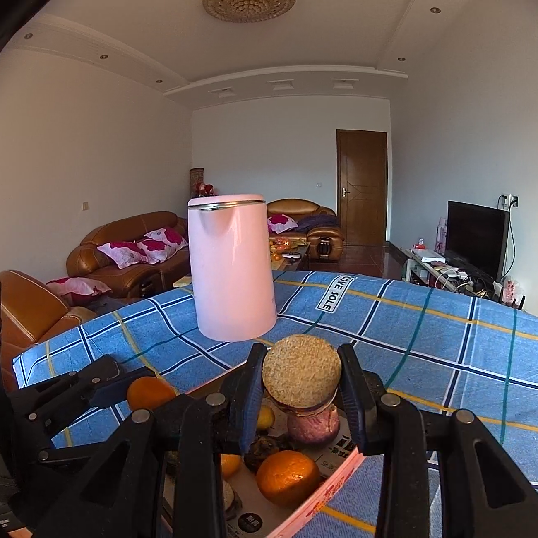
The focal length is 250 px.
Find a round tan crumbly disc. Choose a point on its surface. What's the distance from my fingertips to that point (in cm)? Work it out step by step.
Where the fingertips would meet: at (302, 355), depth ≈ 12.9 cm
Round tan crumbly disc: at (300, 366), depth ≈ 10.2 cm
Ahead = object depth − fingertip depth = 10.2 − 12.9 = -2.7 cm
Right of the fingertips ≈ -0.1 cm
Down from the fingertips ≈ -0.3 cm
Total distance = √(ahead² + right² + down²) = √((-2.7)² + (-0.1)² + (-0.3)²) = 2.7 cm
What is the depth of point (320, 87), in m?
3.201
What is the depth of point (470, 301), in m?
0.340
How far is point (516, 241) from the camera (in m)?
1.131
